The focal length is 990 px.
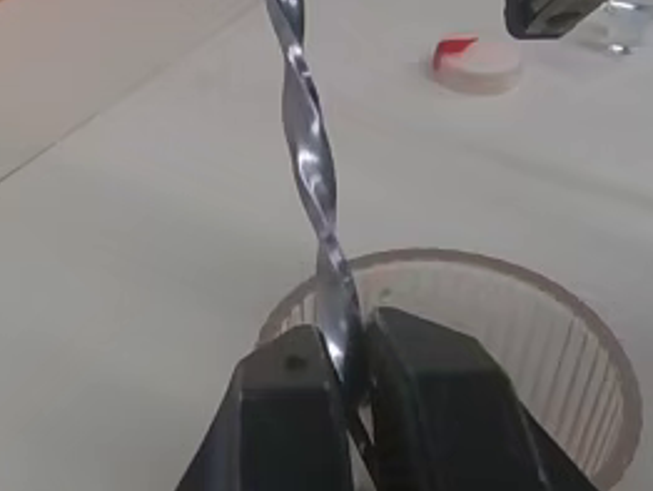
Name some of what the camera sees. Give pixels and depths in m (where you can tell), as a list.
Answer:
- loose cap (477, 66): 0.418 m
- spoon (297, 88)

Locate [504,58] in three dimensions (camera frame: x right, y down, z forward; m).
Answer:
(0.075, -0.079, 0.422)

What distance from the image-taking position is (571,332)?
188 millimetres

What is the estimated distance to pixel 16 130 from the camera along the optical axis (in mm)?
397

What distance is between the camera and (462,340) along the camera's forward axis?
8.6cm

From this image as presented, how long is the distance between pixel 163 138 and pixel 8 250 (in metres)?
0.085

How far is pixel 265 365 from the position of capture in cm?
8.0

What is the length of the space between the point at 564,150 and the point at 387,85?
82 mm

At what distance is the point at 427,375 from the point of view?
0.077 meters

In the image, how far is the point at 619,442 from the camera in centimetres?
17.1

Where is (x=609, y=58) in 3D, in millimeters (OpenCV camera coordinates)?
(125, -82, 445)

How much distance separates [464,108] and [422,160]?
4.3 cm

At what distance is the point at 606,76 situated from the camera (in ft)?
1.421

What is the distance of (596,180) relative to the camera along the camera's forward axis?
14.71 inches

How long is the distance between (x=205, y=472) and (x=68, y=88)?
1.242ft
